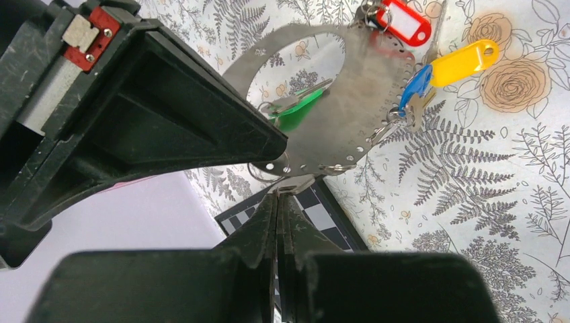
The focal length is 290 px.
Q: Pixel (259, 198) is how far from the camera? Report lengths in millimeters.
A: about 450mm
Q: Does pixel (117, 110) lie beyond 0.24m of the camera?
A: no
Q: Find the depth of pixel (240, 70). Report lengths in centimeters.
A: about 18.9cm
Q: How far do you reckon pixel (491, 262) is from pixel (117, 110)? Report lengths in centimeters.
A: about 33.4cm
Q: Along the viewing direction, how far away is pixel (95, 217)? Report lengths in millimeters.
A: about 546mm
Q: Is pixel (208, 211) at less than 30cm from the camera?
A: no
